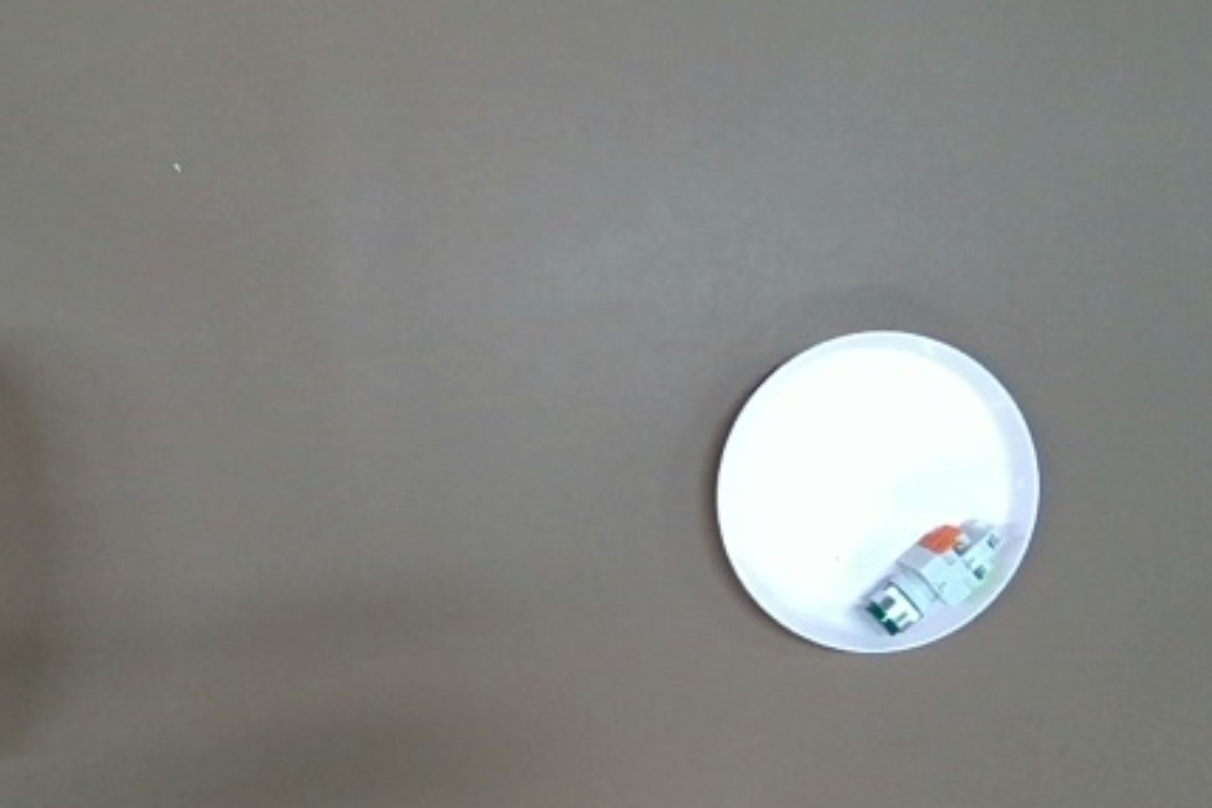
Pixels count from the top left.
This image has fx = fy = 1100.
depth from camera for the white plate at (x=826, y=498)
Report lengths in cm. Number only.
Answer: 64
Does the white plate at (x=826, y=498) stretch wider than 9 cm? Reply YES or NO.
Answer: YES
